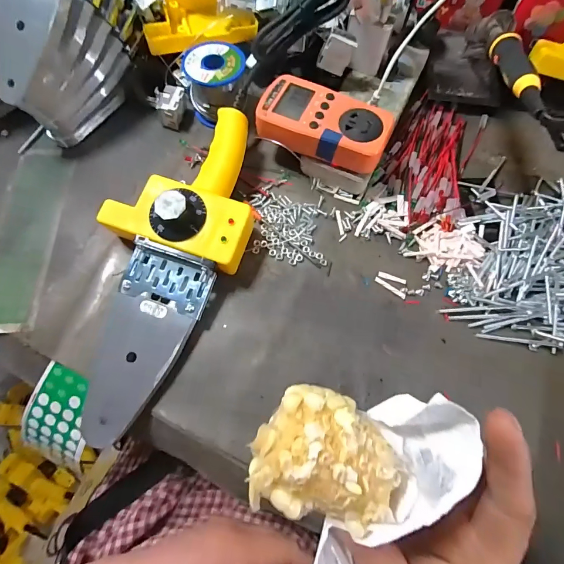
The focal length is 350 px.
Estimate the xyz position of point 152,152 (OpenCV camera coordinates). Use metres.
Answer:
(-0.144, -0.146, 0.385)

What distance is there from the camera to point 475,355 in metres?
0.321

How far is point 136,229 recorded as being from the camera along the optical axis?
1.010 feet

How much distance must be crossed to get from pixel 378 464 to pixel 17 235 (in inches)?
14.90

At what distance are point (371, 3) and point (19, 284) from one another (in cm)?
42.8

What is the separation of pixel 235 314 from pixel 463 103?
37.1 centimetres

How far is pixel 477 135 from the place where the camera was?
0.404 m

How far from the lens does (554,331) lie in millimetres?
323

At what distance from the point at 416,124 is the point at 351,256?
0.193m

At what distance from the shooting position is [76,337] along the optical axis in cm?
31.7

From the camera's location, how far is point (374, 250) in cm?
35.2

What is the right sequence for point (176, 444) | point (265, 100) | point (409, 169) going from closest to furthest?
point (176, 444) → point (265, 100) → point (409, 169)

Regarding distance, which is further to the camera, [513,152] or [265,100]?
[513,152]

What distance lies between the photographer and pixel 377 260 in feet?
1.143

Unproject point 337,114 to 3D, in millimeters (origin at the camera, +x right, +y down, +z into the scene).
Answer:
(54, -162, 325)

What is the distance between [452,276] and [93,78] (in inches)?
16.63

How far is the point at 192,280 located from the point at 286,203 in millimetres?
128

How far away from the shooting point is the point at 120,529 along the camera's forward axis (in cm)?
35.8

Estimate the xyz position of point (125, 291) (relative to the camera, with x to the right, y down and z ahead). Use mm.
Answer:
(-135, 7, 309)

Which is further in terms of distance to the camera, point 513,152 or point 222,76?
point 513,152

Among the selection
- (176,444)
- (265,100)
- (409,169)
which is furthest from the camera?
(409,169)

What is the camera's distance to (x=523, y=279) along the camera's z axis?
333 millimetres

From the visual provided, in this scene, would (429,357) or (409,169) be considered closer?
(429,357)
